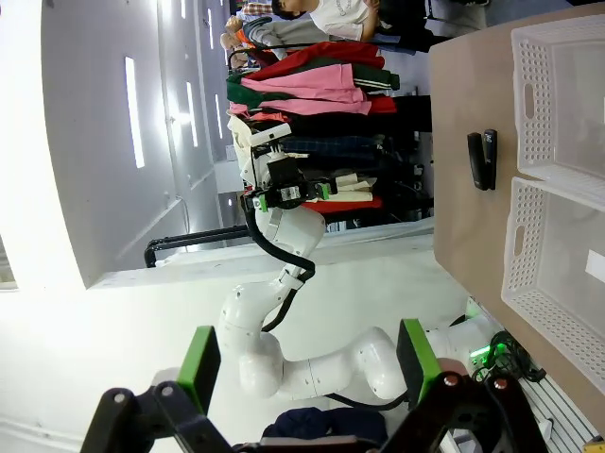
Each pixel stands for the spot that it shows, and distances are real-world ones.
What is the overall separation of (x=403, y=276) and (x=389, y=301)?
0.18m

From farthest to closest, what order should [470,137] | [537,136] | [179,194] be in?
1. [179,194]
2. [470,137]
3. [537,136]

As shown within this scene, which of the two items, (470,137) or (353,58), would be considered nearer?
(470,137)

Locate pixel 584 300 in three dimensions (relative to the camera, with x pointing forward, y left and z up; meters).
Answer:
(0.379, -0.417, -0.104)

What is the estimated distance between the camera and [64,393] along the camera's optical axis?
193.2cm

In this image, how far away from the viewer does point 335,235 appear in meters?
2.35

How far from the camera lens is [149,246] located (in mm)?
1993

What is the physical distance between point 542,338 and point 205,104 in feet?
18.19

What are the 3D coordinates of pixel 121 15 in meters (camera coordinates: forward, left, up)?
(2.371, 1.671, 1.973)

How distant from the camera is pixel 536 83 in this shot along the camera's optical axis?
38.2 cm

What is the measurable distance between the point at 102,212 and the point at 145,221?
25.67 inches

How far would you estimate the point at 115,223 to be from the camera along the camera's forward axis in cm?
230.0

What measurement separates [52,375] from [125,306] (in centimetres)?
103.6

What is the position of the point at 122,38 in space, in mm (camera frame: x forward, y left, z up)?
(2423, 1630, 1731)

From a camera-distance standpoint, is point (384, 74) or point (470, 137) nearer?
point (470, 137)

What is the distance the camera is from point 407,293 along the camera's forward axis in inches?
80.26

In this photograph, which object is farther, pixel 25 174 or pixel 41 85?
pixel 25 174

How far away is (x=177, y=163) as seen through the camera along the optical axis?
3701mm

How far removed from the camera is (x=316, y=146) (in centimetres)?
170.5

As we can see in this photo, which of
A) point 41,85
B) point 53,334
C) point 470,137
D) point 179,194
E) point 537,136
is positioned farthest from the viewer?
point 179,194

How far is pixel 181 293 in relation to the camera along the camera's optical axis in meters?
1.78

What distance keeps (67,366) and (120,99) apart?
214.7cm

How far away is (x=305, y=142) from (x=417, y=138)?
62.87 inches
